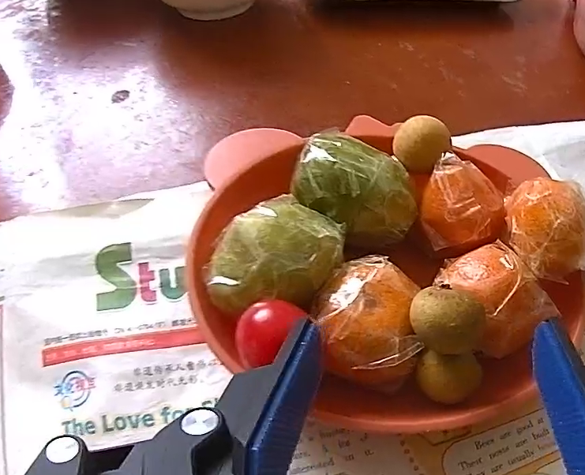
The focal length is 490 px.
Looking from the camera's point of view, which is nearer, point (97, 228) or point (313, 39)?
point (97, 228)

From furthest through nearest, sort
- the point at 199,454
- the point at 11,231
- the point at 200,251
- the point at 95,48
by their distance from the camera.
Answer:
the point at 95,48, the point at 11,231, the point at 200,251, the point at 199,454

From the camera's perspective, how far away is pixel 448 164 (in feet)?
0.619

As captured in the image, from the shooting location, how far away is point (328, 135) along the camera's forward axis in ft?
0.647

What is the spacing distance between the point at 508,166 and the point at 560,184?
0.164ft

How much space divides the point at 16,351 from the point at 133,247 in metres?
0.071

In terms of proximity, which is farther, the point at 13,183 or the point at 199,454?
the point at 13,183

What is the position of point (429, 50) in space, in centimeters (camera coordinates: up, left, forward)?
(13.4, -9.4, 32.0)

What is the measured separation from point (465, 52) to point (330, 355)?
10.42 inches

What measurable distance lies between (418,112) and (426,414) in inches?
7.38

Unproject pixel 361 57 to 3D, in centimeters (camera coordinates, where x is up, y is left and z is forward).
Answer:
(12.0, -4.3, 30.9)

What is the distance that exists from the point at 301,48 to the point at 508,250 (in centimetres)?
21.5

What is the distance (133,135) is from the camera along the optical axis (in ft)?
0.854

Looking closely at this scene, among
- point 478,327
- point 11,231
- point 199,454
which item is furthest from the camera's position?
point 11,231

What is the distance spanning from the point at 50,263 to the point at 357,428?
0.150 meters

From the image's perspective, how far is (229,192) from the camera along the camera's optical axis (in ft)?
0.652

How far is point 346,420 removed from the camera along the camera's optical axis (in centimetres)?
14.4

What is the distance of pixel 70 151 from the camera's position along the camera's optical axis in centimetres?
25.3

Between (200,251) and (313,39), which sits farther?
(313,39)

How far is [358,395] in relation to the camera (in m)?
0.156

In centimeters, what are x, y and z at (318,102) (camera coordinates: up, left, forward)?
(7.8, -1.3, 27.8)

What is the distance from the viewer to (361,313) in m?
0.156

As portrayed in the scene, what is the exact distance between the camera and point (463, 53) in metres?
0.321
